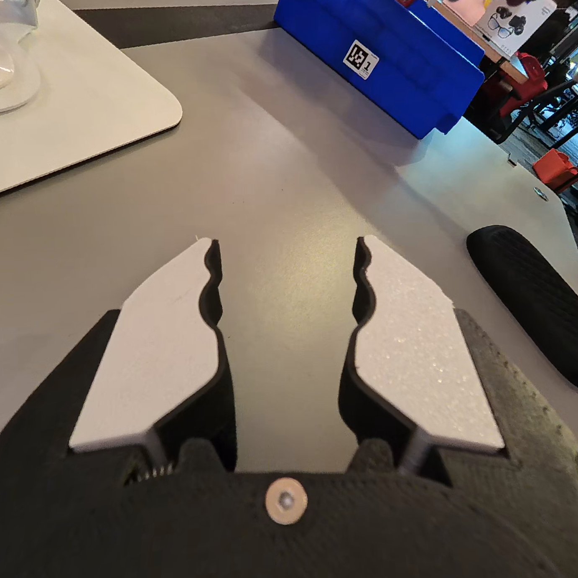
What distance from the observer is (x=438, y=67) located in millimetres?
392

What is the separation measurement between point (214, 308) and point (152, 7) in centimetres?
36.3

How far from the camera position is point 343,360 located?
0.678 ft

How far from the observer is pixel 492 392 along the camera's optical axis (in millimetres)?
70

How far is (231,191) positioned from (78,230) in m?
0.10

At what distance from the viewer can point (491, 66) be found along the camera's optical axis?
141.0 centimetres

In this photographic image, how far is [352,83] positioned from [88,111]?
14.55 inches

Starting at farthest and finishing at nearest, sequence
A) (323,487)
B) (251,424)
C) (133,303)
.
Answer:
(251,424) > (133,303) > (323,487)

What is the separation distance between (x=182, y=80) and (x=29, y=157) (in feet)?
0.51

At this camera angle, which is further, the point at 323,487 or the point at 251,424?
the point at 251,424

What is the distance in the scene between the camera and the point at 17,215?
157 mm

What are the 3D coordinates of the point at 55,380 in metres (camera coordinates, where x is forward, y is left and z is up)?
(0.072, 0.049, -0.019)

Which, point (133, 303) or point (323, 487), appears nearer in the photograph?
point (323, 487)

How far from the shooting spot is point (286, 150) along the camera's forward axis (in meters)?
0.29

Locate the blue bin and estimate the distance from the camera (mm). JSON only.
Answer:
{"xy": [377, 48], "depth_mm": 407}

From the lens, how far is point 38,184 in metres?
0.17

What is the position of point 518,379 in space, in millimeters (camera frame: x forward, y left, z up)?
(73, -48, -19)

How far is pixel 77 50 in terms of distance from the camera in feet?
0.73
